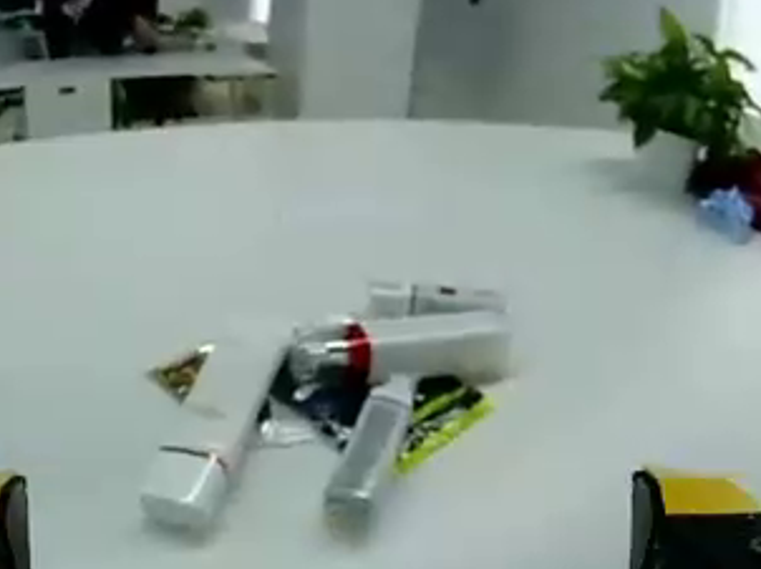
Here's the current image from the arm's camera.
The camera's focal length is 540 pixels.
### Starting from the middle of the photo, should the arm slide right or left to avoid the potted plant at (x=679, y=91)?
left

### Which direction should the white squeeze tube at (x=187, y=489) be nudged, left or right, to bring it sideways toward the potted plant in the picture?
right

### If you stood beside the camera facing the same way as the lens, which side is the white squeeze tube on, left or right?
left

### Going from the top of the image toward the bottom, which do you get to later: the potted plant or the white squeeze tube?
the white squeeze tube

